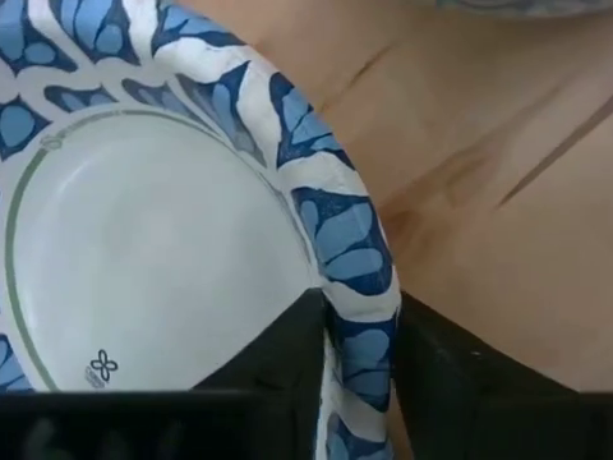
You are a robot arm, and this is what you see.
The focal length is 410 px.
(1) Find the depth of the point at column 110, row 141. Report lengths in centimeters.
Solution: about 13.6 cm
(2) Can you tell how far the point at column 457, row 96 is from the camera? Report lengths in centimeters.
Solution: about 12.1 cm
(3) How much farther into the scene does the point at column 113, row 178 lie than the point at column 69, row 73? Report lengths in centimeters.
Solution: about 2.1 cm
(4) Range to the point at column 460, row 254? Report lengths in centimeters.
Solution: about 12.3 cm
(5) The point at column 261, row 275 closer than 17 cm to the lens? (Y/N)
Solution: Y
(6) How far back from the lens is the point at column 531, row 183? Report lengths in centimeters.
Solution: about 11.7 cm
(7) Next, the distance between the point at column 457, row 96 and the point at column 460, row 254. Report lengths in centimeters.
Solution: about 4.7 cm
